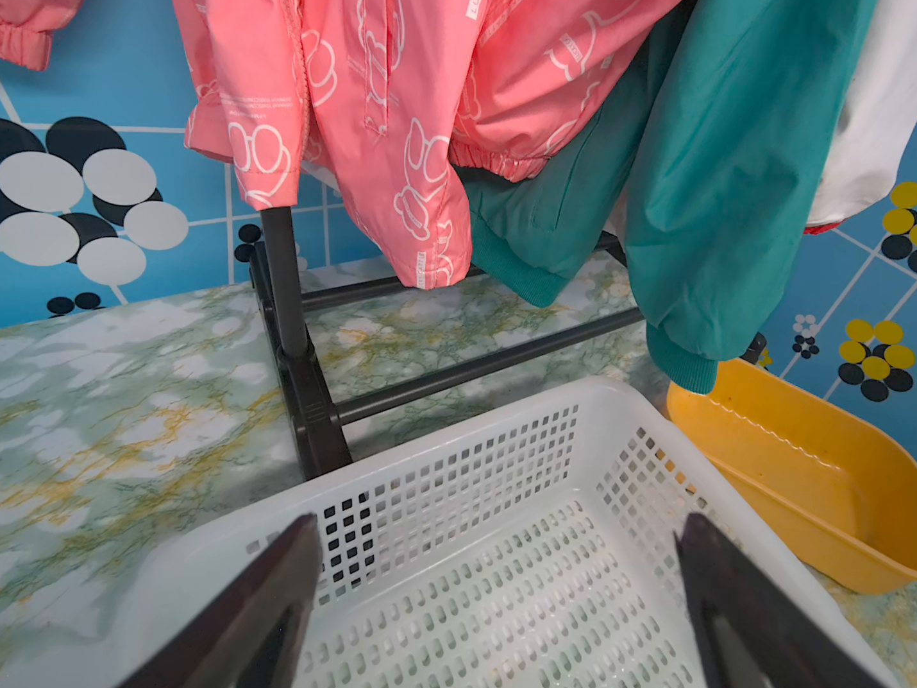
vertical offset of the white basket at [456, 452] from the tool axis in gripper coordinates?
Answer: down: 0.145 meters
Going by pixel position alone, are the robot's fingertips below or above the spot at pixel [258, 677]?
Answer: above
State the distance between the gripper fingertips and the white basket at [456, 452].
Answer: about 0.220 meters
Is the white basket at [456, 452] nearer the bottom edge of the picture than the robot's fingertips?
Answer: no
